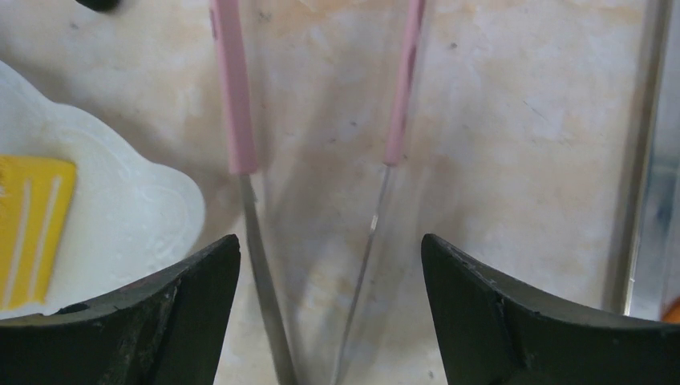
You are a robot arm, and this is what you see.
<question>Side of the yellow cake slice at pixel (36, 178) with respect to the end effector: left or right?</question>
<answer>Left</answer>
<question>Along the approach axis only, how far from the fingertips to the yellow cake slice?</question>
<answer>2.3 centimetres</answer>
